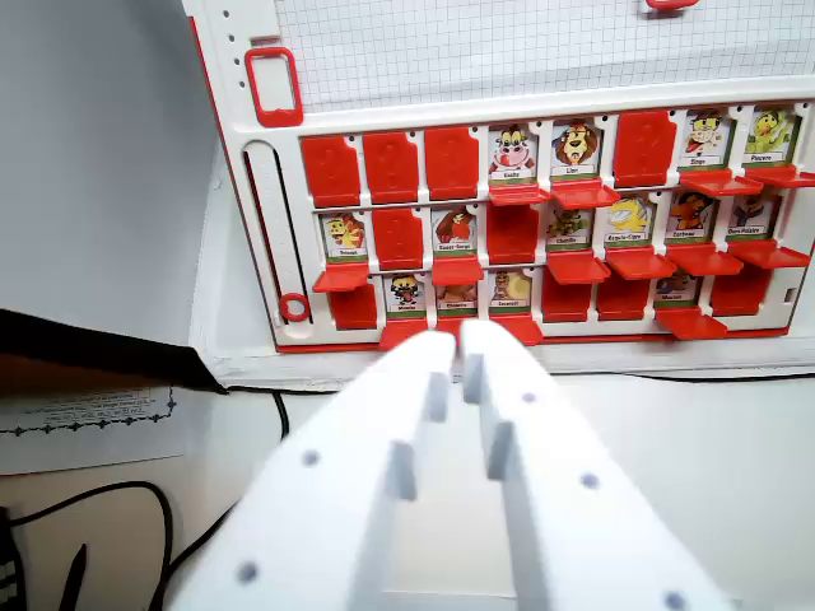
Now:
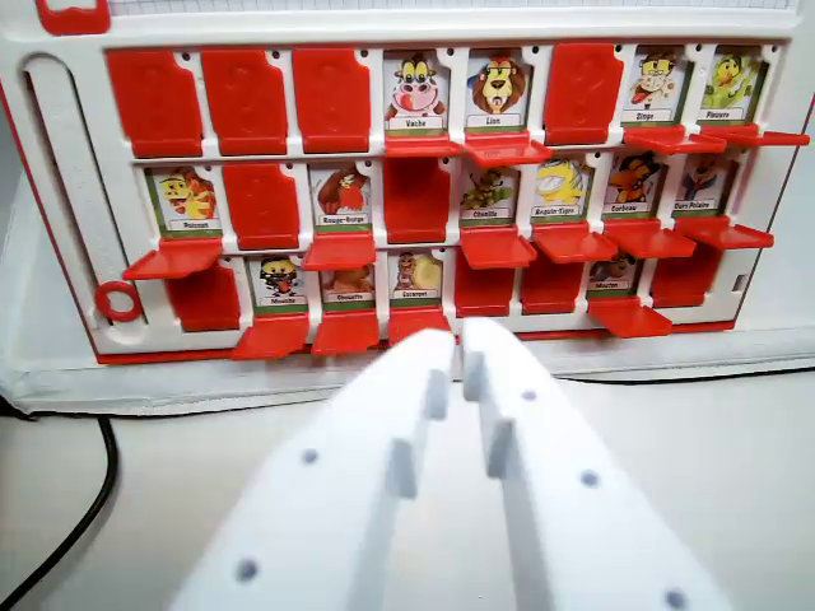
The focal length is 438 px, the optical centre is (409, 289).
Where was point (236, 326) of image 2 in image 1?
[374, 326]
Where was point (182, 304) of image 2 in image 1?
[337, 310]
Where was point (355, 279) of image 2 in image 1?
[461, 291]
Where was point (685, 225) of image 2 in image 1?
[736, 248]
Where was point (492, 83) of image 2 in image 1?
[570, 143]
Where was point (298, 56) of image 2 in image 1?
[428, 134]
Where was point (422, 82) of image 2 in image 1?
[516, 145]
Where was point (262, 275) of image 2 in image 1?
[392, 288]
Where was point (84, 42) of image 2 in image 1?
[286, 132]
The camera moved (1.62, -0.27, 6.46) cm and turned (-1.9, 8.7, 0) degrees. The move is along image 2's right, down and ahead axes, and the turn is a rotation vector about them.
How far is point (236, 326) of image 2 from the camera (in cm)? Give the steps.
In image 1: (374, 326)
Lens distortion: small
Corrected for the turn = (374, 326) rotated by (1.9, -8.7, 0) degrees = (306, 312)
Shift in x = 306 - 236 = 70 px
Pixels from centre = 306 - 409 = -103 px
Depth = (focal length * move right - pixels from centre * move ahead) / shift = (438 * 1.62 - (-103) * 6.46) / 70 = (709.56 - (-665.38)) / 70 = 1374.94 / 70 = 19.6 cm
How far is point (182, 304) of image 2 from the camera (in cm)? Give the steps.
In image 1: (337, 310)
Lens distortion: small
Corrected for the turn = (337, 310) rotated by (1.9, -8.7, 0) degrees = (267, 296)
Shift in x = 267 - 182 = 85 px
Pixels from centre = 267 - 409 = -142 px
Depth = (focal length * move right - pixels from centre * move ahead) / shift = (438 * 1.62 - (-142) * 6.46) / 85 = (709.56 - (-917.32)) / 85 = 1626.88 / 85 = 19.1 cm
